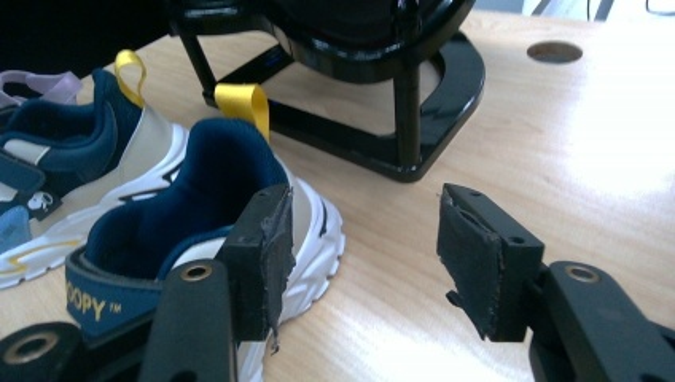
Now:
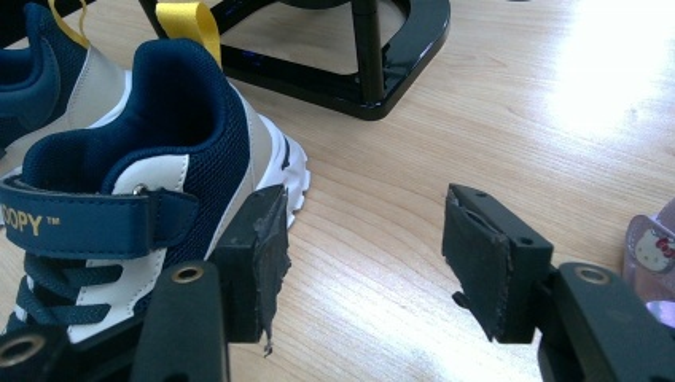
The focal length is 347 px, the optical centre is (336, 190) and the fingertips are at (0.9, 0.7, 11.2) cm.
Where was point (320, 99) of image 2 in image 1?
[356, 158]
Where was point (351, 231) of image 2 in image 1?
[384, 301]
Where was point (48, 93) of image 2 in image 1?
[105, 150]
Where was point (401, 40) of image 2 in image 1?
[437, 101]
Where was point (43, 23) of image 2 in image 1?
[108, 88]
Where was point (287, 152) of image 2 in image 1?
[324, 218]
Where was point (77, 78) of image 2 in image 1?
[131, 136]
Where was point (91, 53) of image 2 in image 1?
[146, 112]
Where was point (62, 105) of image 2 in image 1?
[116, 160]
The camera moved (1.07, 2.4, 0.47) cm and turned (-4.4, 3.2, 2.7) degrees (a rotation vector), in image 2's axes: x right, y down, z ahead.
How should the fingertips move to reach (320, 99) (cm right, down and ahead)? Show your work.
In image 1: (356, 158)
Lens distortion: small
Without the rotation = (356, 158) rotated by (4.4, -3.2, -2.7) degrees = (335, 130)
Shift in y = 130 - 99 = 31 px
Pixels from centre = 130 - 190 = -60 px
Depth = (focal length * move down - pixels from centre * move ahead) / shift = (347 * 2.4 - (-60) * 0.47) / 31 = (832.8 - (-28.2)) / 31 = 861 / 31 = 27.8 cm
Right of the camera = (x - centre x) * depth / focal length = (320 - 336) * 27.8 / 347 = -1.3 cm
Down from the camera = (y - centre y) * depth / focal length = (99 - 190) * 27.8 / 347 = -7.3 cm
Offset = (right, down, depth) - fingertips = (-1.3, -7.3, 27.8) - (0.9, 0.7, 11.2) = (-2.2, -8.0, 16.6) cm
Between the fingers? no
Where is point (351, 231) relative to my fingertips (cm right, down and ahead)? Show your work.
In image 1: (384, 301)
Lens distortion: small
Without the rotation = (384, 301) rotated by (4.4, -3.2, -2.7) degrees = (368, 270)
Shift in y = 270 - 231 = 39 px
Pixels from centre = 270 - 190 = 80 px
Depth = (focal length * move down - pixels from centre * move ahead) / shift = (347 * 2.4 - 80 * 0.47) / 39 = (832.8 - 37.6) / 39 = 795.2 / 39 = 20.4 cm
Right of the camera = (x - centre x) * depth / focal length = (351 - 336) * 20.4 / 347 = 0.9 cm
Down from the camera = (y - centre y) * depth / focal length = (231 - 190) * 20.4 / 347 = 2.4 cm
Offset = (right, down, depth) - fingertips = (0.9, 2.4, 20.4) - (0.9, 0.7, 11.2) = (0.0, 1.7, 9.2) cm
Between the fingers? no
